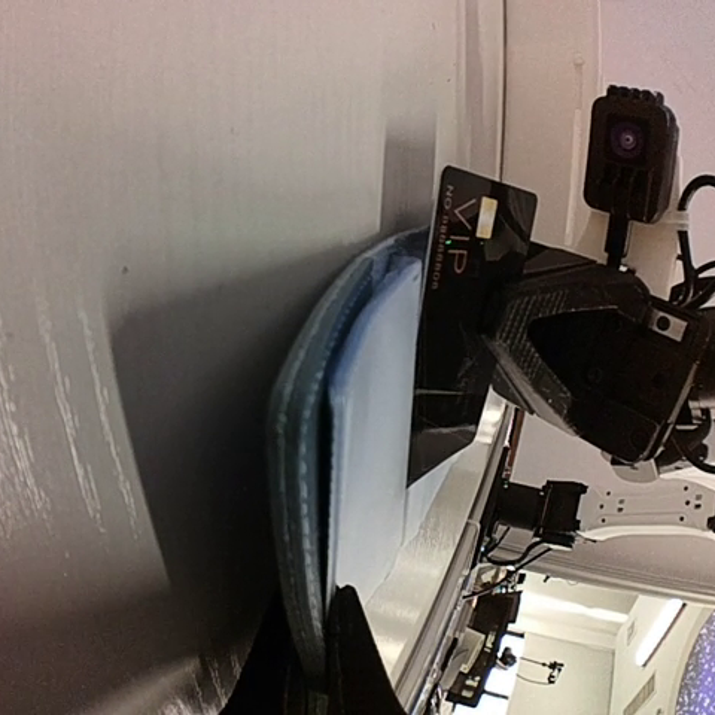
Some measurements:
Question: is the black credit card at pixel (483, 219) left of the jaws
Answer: no

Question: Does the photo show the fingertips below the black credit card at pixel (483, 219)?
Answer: yes

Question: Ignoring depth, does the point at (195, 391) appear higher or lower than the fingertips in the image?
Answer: higher

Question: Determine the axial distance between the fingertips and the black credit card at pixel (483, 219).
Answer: 6.9 centimetres

